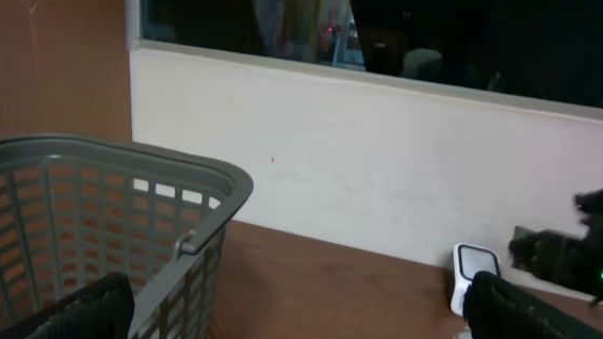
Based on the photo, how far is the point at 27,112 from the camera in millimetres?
541

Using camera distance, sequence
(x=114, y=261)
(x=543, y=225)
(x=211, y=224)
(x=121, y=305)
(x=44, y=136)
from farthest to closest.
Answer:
(x=543, y=225) > (x=114, y=261) > (x=44, y=136) > (x=211, y=224) > (x=121, y=305)

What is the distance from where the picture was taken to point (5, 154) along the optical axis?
380 millimetres

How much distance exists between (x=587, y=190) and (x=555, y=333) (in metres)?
0.76

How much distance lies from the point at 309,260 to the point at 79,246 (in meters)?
0.41

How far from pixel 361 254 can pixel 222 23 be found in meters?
0.58

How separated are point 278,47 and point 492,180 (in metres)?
0.51

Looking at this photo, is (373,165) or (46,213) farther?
(373,165)

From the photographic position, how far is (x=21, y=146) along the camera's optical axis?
1.292 ft

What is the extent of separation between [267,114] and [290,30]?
17.6cm

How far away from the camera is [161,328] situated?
0.26 m

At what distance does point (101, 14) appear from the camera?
2.130ft

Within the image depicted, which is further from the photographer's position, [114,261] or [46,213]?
[114,261]

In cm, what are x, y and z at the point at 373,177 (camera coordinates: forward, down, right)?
(72.7, 1.7, 15.0)

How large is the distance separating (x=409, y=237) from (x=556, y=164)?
0.31 m

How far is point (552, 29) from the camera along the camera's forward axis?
0.61 m

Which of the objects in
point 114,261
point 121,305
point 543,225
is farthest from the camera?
point 543,225

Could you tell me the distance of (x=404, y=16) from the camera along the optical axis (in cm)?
65.2

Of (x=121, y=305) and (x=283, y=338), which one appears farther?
(x=283, y=338)

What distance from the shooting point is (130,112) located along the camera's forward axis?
0.79 m

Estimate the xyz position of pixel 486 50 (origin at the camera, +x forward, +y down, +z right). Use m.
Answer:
(0.645, -0.222, 0.345)

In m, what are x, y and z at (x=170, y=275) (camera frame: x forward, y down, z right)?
(0.226, 0.070, -0.086)

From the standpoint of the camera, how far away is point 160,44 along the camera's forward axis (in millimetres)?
756
